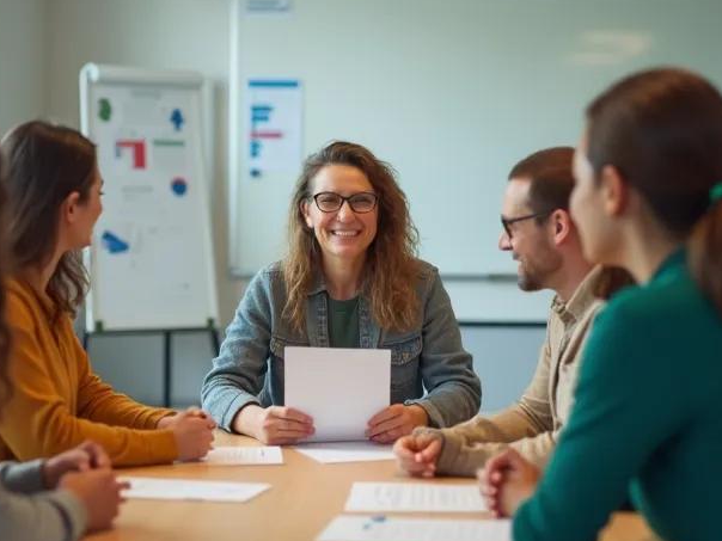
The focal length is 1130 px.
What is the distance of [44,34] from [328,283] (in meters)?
2.81

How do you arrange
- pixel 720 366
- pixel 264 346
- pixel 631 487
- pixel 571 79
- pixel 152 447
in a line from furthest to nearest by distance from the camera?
pixel 571 79
pixel 264 346
pixel 152 447
pixel 631 487
pixel 720 366

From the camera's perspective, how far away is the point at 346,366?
2.30 m

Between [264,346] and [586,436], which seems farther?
[264,346]

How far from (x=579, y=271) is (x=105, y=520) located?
109cm

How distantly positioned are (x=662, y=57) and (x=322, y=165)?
259cm

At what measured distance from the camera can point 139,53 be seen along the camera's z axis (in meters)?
4.96

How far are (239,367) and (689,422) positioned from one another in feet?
4.73

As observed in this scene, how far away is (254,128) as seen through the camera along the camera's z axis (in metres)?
4.89

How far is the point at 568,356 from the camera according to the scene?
2.17m

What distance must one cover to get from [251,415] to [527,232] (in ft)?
2.28

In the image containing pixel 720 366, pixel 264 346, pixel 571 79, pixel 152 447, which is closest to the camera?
pixel 720 366

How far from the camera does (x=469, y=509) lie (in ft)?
5.84

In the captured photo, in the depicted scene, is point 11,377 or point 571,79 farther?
point 571,79

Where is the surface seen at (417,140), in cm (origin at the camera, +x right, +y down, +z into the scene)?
(24, -56, 489)

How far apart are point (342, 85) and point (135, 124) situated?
901 mm

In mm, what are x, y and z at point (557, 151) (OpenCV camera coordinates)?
(399, -243, 2312)

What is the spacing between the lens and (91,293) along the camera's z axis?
15.1ft

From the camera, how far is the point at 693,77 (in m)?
1.40

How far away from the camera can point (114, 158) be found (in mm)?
4701

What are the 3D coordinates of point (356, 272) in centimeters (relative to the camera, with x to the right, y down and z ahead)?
(-1, 1, 275)

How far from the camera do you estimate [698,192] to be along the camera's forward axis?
1.38 meters
